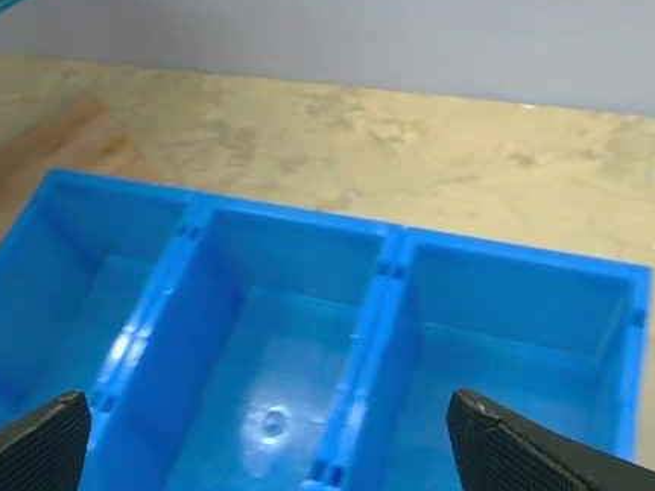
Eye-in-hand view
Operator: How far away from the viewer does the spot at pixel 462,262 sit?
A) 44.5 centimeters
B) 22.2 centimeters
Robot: A
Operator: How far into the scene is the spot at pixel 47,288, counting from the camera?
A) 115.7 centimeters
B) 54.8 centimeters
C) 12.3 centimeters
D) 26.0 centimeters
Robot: B
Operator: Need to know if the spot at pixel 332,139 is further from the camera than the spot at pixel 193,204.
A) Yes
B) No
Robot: A
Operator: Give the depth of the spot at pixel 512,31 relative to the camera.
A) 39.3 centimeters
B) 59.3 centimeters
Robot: B
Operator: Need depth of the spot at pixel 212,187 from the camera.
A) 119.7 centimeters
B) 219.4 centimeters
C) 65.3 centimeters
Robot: C
